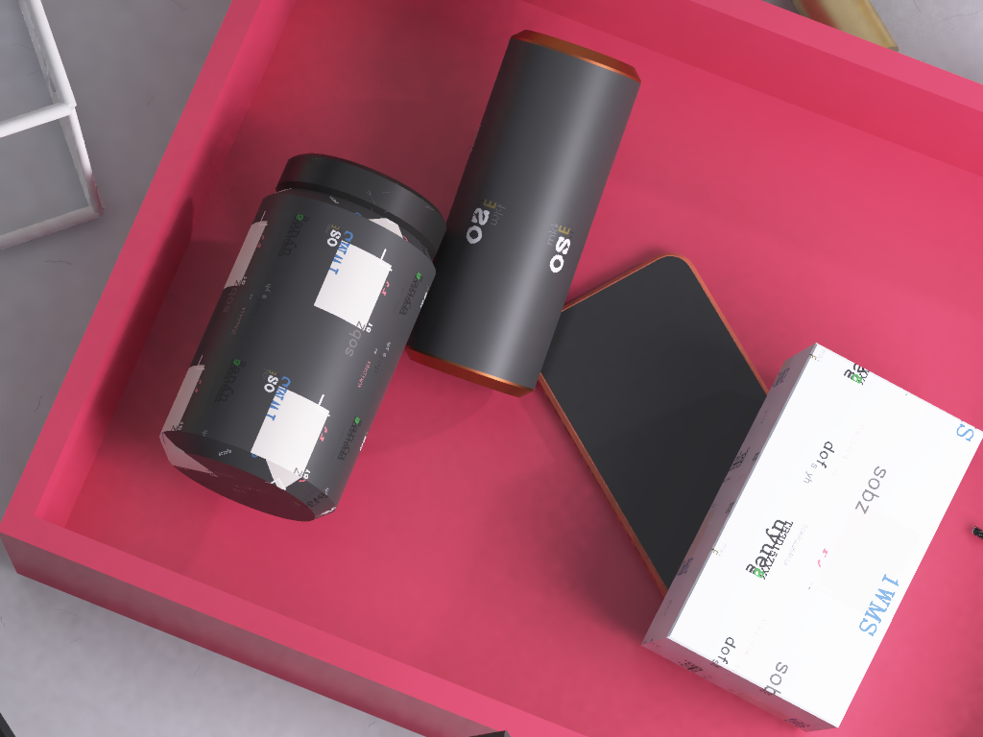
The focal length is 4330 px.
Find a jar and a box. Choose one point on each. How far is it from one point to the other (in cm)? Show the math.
Jar: pixel (305, 338), depth ≈ 159.9 cm
Box: pixel (813, 539), depth ≈ 159.8 cm
Offset across the image ≈ 20.2 cm
Depth offset = 159.9 - 159.8 = 0.1 cm
Total distance = √(offset across the image² + depth offset²) = √(20.2² + 0.1²) = 20.2 cm
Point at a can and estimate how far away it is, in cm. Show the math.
Position in the image: (523, 212)
Edge pixels: (464, 379), (580, 46)
Span in pixels = √((580 - 464)² + (379 - 46)²) = 353 px
Physical span ≈ 13.4 cm
Depth = focal length · physical span / span in pixels = 4330 · 13.4 / 353 = 164.4 cm
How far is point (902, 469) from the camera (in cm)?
160.5
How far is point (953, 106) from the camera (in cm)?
165.2
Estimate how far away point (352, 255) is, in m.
1.61
